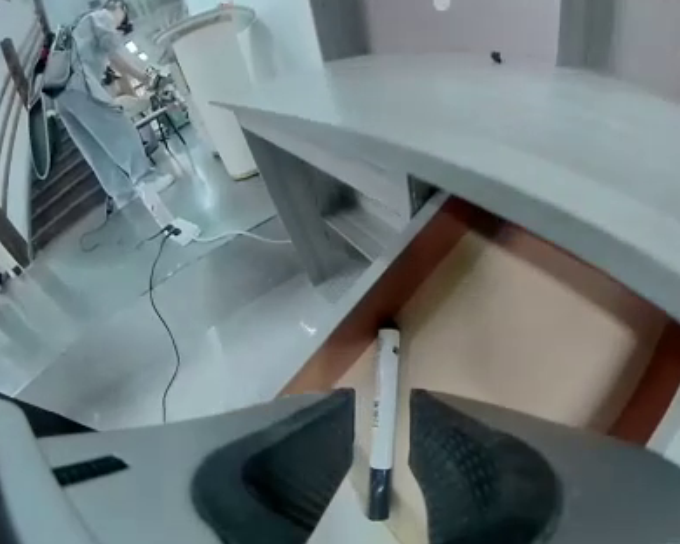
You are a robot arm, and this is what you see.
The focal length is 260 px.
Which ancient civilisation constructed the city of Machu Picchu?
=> The Inca civilisation
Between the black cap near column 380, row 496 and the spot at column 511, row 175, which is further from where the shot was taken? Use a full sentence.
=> Ranking the spot at column 511, row 175 and the black cap near column 380, row 496 by depth, the farther comes out as the black cap near column 380, row 496.
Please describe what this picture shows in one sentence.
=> A white marker with black ends is positioned between two dark gripper fingers over an open drawer of a grey desk, while a person stands near some equipment in the background.
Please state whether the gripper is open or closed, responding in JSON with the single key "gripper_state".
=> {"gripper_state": "open"}
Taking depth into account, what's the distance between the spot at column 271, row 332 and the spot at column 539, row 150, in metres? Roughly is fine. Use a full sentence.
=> The distance from the spot at column 271, row 332 to the spot at column 539, row 150 is 0.99 meters.
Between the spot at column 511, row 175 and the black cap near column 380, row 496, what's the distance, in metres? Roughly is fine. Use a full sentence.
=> The real-world distance between the spot at column 511, row 175 and the black cap near column 380, row 496 is approximately 0.21 meters.
